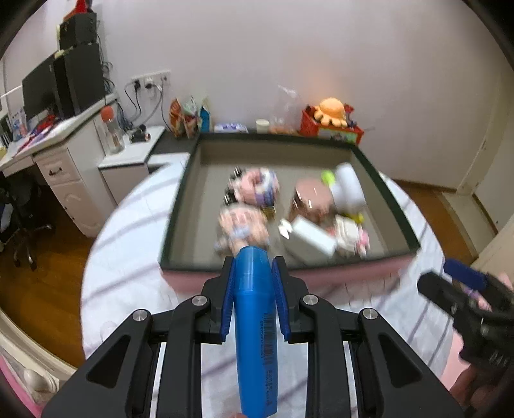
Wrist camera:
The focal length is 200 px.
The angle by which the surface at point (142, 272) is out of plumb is 90°.
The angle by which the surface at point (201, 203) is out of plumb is 88°.
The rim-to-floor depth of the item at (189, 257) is 52 millimetres.
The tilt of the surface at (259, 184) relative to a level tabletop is 14°.
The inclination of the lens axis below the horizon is 47°.
